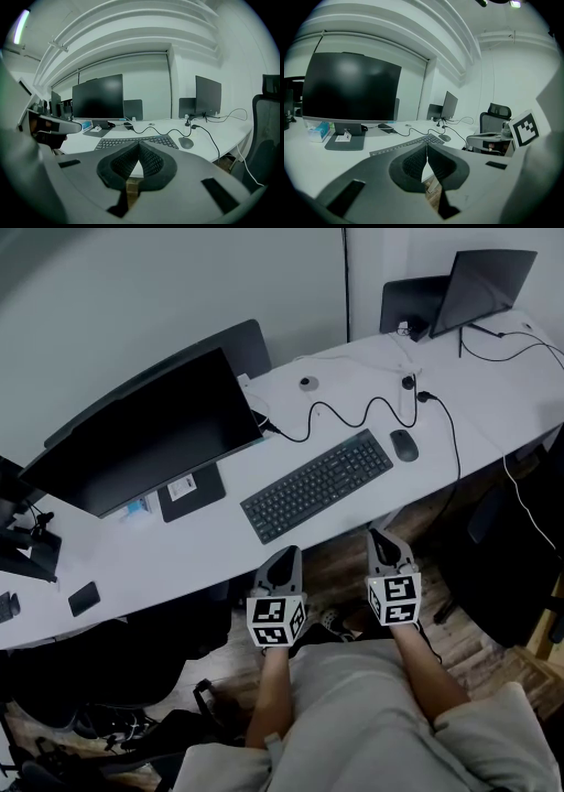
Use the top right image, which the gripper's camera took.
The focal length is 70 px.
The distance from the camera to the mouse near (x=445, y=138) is 47.6 cm.
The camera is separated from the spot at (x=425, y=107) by 100.4 cm.
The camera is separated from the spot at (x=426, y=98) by 100.4 cm.
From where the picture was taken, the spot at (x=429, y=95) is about 96.0 cm away.
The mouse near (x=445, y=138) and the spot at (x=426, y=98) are 67.7 cm apart.
